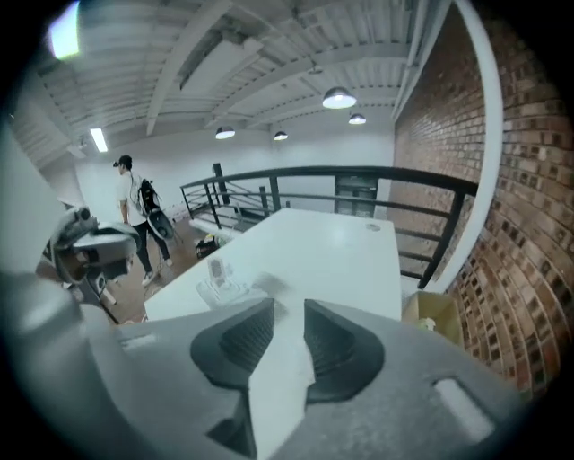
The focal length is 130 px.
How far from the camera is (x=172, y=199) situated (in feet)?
11.099

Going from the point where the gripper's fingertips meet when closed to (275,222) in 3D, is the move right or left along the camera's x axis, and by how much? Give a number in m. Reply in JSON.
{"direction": "left", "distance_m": 0.056}

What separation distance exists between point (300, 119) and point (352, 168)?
6280mm

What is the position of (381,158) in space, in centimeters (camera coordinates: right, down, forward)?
(371.0, -290.3, 440.3)

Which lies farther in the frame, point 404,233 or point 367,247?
point 404,233

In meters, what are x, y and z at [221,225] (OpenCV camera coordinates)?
(-1.183, -0.097, 2.267)

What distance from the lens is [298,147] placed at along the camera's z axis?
227.47 inches

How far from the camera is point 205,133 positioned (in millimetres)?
3605

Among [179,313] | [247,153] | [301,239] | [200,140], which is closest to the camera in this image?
[179,313]

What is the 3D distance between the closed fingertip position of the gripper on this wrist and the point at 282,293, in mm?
220

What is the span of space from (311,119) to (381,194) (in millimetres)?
4564

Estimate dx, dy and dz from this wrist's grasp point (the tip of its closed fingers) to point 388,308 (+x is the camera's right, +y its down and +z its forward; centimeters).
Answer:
(22.1, 11.2, 12.1)

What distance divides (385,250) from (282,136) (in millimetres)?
5771

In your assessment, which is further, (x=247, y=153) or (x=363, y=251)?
(x=247, y=153)

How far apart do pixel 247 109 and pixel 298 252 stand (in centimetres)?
549.4

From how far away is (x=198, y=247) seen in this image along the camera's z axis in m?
1.687

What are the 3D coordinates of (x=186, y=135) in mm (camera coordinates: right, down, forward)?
(-3200, -3031, 3140)

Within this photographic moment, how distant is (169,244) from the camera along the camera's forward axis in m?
2.304

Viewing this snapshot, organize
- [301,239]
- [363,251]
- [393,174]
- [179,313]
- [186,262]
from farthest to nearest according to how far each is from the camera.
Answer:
[186,262] → [393,174] → [301,239] → [363,251] → [179,313]

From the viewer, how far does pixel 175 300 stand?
0.296 metres

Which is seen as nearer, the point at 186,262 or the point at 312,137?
the point at 186,262

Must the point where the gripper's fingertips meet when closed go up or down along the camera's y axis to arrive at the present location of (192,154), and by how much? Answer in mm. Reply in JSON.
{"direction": "up", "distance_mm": 2532}

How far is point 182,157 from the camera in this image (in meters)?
3.293

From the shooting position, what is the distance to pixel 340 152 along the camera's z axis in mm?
5029

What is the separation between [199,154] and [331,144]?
16.745ft

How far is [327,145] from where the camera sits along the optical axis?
16.883 ft

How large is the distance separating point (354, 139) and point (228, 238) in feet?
19.017
